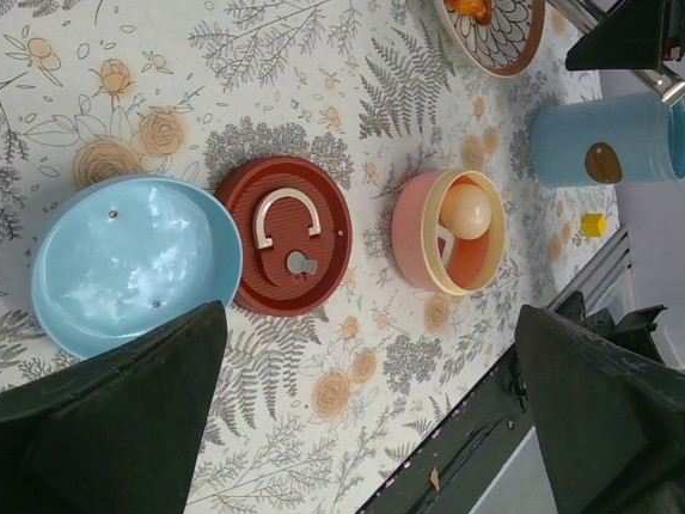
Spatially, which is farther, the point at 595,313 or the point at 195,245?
the point at 595,313

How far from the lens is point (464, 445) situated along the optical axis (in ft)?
1.810

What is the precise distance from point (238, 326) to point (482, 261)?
0.817ft

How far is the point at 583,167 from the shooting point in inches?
23.14

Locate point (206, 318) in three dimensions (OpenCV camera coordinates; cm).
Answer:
(-3.5, 1.6, 13.6)

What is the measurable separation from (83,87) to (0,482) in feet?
0.924

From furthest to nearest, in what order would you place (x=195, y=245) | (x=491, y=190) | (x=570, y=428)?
(x=491, y=190) > (x=195, y=245) > (x=570, y=428)

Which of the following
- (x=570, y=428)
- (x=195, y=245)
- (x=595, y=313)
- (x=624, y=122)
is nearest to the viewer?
(x=570, y=428)

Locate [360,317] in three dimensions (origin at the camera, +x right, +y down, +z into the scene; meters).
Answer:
(0.016, 0.052, 0.444)

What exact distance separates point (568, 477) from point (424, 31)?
0.462 m

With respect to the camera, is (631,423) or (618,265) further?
(618,265)

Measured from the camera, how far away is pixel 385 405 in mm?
469

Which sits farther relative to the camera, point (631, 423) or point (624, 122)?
point (624, 122)

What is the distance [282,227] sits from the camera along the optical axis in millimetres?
369

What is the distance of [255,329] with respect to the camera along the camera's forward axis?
0.376 meters

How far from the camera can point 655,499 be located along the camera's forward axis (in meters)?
0.073

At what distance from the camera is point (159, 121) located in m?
0.325

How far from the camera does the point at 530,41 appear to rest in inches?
21.75

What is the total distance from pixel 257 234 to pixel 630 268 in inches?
29.98

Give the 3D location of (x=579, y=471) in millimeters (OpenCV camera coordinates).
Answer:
(49, 44, 102)

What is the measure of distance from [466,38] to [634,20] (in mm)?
154

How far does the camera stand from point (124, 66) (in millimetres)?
310

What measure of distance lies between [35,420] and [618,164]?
23.99 inches
